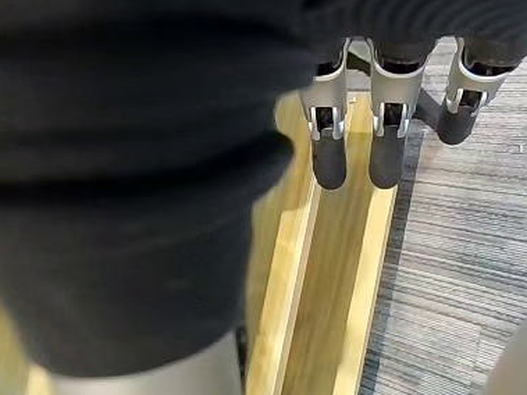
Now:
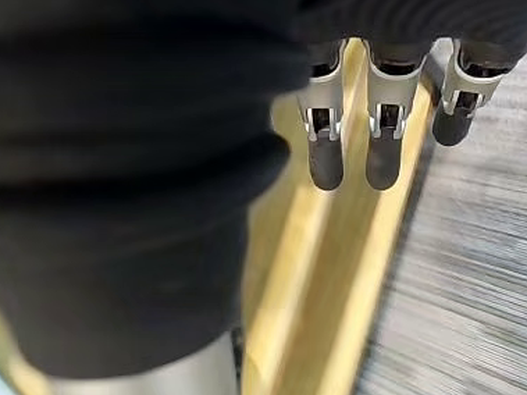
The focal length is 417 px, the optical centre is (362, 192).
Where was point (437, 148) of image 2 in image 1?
[422, 156]
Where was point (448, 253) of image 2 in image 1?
[441, 259]
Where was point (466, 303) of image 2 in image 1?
[463, 307]
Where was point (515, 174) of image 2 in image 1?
[499, 176]
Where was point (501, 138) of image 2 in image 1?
[481, 142]
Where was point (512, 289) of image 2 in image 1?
[505, 290]
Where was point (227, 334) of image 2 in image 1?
on the gripper
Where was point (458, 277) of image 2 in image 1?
[452, 282]
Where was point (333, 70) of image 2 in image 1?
on the gripper
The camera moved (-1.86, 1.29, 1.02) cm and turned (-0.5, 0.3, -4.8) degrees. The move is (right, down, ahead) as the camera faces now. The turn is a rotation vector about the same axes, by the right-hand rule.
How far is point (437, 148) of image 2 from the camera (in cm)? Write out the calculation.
In image 1: (422, 156)
Lens distortion: small
Without the rotation = (422, 156) rotated by (0.5, -0.3, 4.8) degrees = (423, 157)
Shift in x = 423 − 437 = -14 px
Pixels from centre = 423 − 362 = 61 px
Depth = (focal length × move right − pixels from centre × move ahead) ÷ shift = (417 × (-1.86) − 61 × 1.02) ÷ (-14) = (-775.62 − 62.22) ÷ (-14) = -837.84 ÷ (-14) = 59.8 cm
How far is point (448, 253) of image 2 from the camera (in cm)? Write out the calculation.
In image 1: (441, 259)
Lens distortion: small
Without the rotation = (441, 259) rotated by (0.5, -0.3, 4.8) degrees = (433, 261)
Shift in x = 433 − 448 = -15 px
Pixels from centre = 433 − 362 = 71 px
Depth = (focal length × move right − pixels from centre × move ahead) ÷ shift = (417 × (-1.86) − 71 × 1.02) ÷ (-15) = (-775.62 − 72.42) ÷ (-15) = -848.04 ÷ (-15) = 56.5 cm
